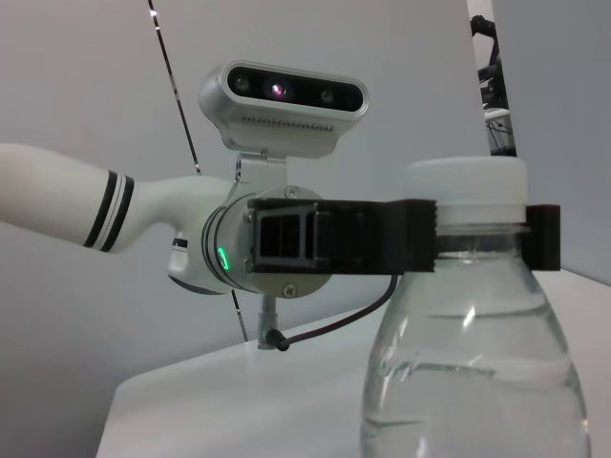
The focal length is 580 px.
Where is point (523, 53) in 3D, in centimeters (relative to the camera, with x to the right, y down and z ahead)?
(26.4, -22.0, 72.7)

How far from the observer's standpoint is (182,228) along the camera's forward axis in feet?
1.17

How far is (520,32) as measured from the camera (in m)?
0.72

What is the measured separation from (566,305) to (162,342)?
0.50 metres

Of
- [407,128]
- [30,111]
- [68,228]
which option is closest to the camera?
[68,228]

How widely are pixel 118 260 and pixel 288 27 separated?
0.36 metres

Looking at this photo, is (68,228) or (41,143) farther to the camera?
(41,143)

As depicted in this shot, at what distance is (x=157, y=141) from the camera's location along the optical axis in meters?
0.71

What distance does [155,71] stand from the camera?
27.42 inches

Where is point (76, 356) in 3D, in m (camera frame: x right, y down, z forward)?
(-0.296, 0.159, 0.735)

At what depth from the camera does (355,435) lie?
1.670 feet

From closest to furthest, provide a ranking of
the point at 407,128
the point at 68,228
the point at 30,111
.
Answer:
the point at 68,228 < the point at 30,111 < the point at 407,128

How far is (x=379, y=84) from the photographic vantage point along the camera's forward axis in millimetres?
755

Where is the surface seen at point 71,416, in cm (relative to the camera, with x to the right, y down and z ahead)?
(-30.8, 23.8, 74.7)

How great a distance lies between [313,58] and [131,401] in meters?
0.47

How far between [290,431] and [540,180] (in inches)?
18.56

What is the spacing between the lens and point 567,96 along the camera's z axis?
2.195 feet

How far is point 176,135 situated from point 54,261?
213 millimetres

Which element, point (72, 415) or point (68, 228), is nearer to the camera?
point (68, 228)

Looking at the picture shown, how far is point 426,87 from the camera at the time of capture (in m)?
0.77

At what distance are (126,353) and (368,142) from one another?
1.374 feet

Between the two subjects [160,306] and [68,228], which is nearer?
[68,228]

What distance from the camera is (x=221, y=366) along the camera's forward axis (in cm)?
71.7
